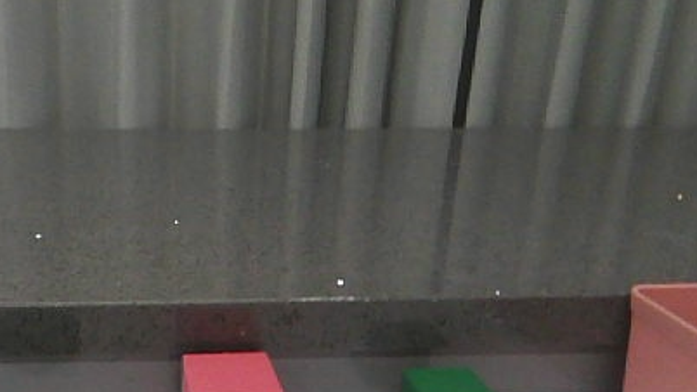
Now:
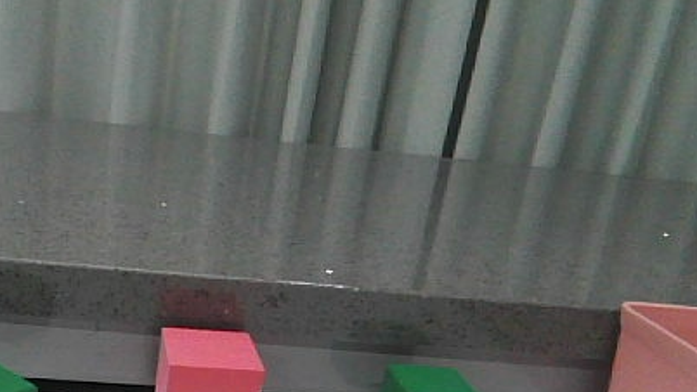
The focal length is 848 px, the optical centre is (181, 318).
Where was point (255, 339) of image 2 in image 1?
[274, 356]
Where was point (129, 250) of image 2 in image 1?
[144, 281]
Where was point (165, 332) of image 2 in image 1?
[186, 359]
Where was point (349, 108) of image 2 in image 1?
[356, 88]
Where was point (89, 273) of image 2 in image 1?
[107, 310]
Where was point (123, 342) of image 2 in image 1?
[147, 370]
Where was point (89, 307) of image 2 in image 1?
[110, 342]
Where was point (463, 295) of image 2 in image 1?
[473, 295]
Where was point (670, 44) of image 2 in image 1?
out of view
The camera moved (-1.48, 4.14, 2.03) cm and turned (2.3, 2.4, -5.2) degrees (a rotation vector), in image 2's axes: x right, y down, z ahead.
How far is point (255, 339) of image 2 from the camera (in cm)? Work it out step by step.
In image 1: (274, 356)
Lens distortion: small
With the camera's turn undone = (274, 356) rotated by (-2.3, -2.4, 5.2) degrees = (233, 397)
Disparity in y = 397 - 339 = 58 px
Pixels from centre = 397 - 318 = 79 px
Depth = (focal length · move down - pixels from centre · move ahead) / disparity = (848 · 4.14 - 79 · 2.03) / 58 = (3510.72 - 160.37) / 58 = 3350.35 / 58 = 57.8 cm
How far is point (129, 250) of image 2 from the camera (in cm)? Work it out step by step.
In image 1: (144, 281)
Lens distortion: small
With the camera's turn undone = (144, 281) rotated by (-2.3, -2.4, 5.2) degrees = (110, 310)
Disparity in y = 310 - 250 = 60 px
Pixels from centre = 310 - 318 = -8 px
Depth = (focal length · move down - pixels from centre · move ahead) / disparity = (848 · 4.14 - (-8) · 2.03) / 60 = (3510.72 - (-16.24)) / 60 = 3526.96 / 60 = 58.8 cm
